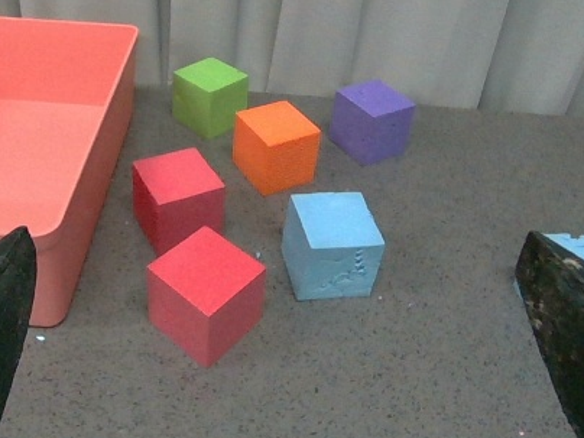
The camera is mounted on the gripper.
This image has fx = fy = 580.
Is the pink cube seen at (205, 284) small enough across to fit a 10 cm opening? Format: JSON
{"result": true}

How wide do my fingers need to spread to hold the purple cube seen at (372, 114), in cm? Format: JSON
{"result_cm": 8}

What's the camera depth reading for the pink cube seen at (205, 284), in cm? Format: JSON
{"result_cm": 38}

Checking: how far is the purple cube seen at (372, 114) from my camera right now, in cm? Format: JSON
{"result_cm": 58}

